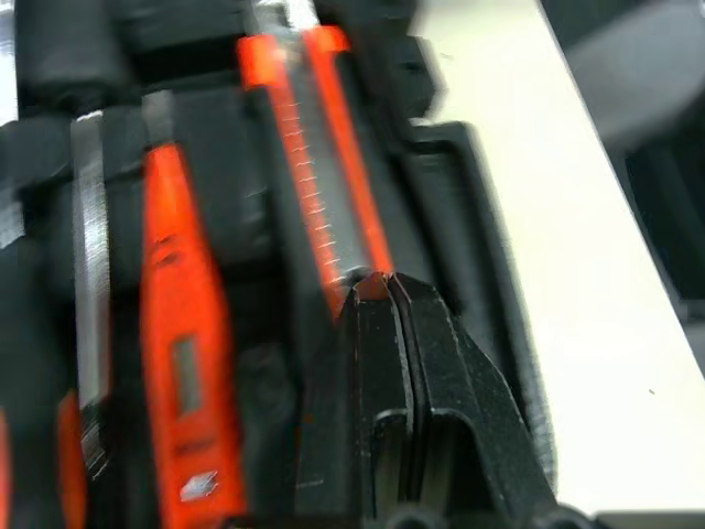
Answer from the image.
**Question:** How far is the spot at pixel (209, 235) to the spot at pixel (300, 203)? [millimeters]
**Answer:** 24

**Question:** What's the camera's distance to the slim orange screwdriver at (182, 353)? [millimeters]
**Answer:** 101

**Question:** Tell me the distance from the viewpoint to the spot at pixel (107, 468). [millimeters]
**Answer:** 98

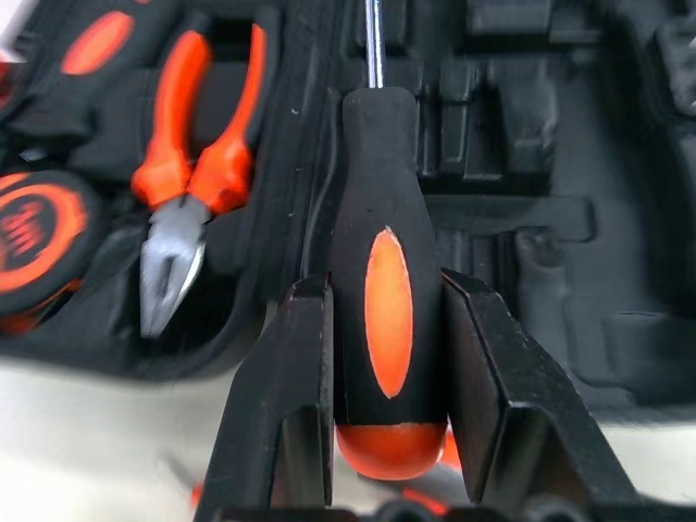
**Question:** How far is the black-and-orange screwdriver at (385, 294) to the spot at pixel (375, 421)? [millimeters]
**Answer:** 22

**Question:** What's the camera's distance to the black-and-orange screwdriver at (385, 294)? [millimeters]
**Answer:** 79

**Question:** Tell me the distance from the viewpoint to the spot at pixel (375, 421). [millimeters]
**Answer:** 75

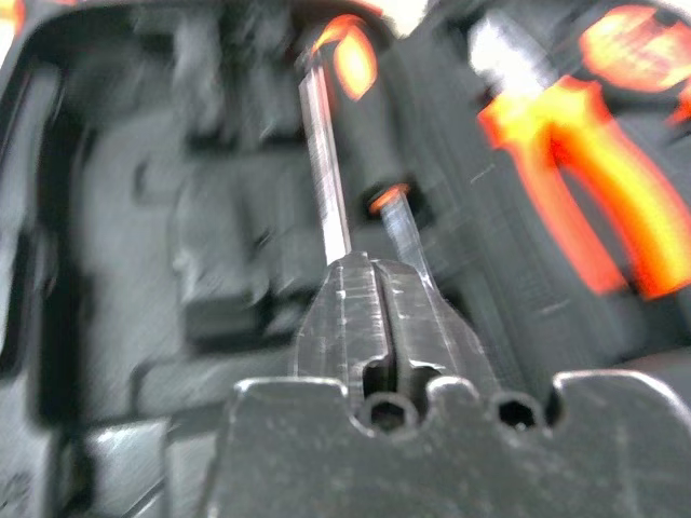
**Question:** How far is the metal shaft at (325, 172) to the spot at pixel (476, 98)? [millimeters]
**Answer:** 67

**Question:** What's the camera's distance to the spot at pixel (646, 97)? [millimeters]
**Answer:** 166

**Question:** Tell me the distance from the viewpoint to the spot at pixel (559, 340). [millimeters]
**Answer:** 114

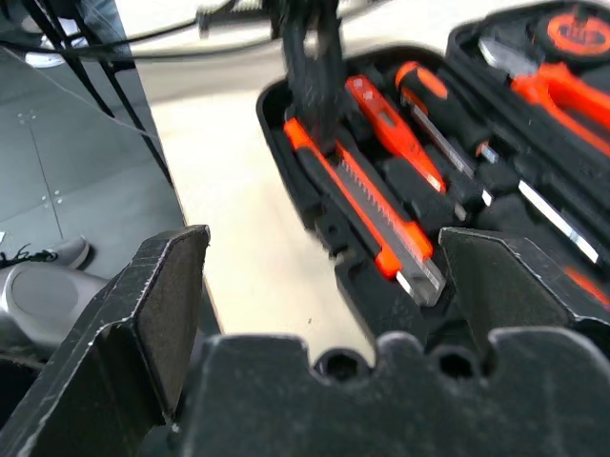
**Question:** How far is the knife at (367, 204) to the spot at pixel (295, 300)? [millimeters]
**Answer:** 64

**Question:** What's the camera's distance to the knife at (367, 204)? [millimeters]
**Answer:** 203

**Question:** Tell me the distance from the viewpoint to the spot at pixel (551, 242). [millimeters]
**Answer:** 188

